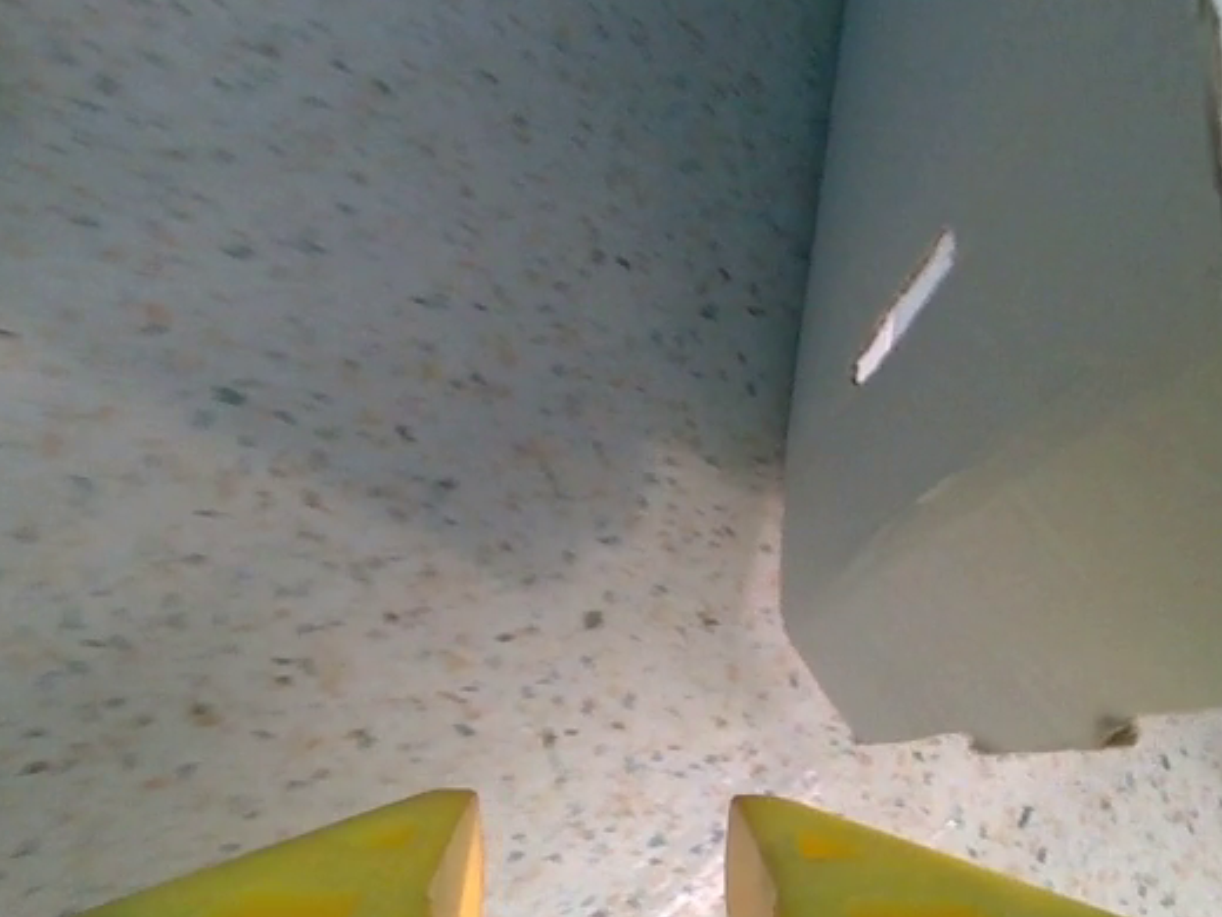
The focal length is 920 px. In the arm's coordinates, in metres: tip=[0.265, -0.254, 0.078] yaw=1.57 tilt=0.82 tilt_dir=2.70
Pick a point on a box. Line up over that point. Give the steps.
Box: pixel (1065, 509)
Spot straight below the gripper: (441, 803)
Error right in the image ≈ 0.027 m
Error up in the image ≈ 0.029 m
Image right, in the arm's axes = (cos(yaw), sin(yaw)) = (cos(1.57), sin(1.57)) = (0.001, 1.000)
Image up, in the arm's axes = (-sin(yaw), cos(yaw)) = (-1.000, 0.001)
Move = error right · image right + error up · image up = 0.027 · (0.001, 1.000) + 0.029 · (-1.000, 0.001) = (-0.029, 0.027) m
Target = tip + move = (0.265, -0.254) + (-0.029, 0.027) = (0.236, -0.227) m
Length of the move = √((-0.029)² + 0.027²) = 0.040 m
Already lined up (within 0.02 m)? 0.040 ≥ 0.02, so no
